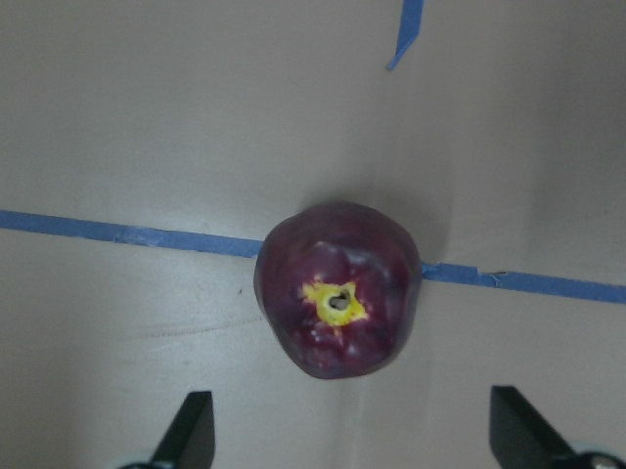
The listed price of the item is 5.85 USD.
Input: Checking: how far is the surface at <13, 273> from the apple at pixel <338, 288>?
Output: Roughly 7.7 inches.
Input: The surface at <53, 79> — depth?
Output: The depth is 9.3 inches.
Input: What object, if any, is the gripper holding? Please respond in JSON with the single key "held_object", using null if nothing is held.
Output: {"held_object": null}
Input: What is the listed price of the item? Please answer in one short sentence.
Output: The listed price of the item is 5.85 USD.
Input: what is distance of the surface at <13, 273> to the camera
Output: 10.0 inches, roughly.
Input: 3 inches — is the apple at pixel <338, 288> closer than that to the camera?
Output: no
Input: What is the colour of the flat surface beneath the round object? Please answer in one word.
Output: Grey
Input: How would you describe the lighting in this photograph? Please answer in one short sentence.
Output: The lighting is rather dim.
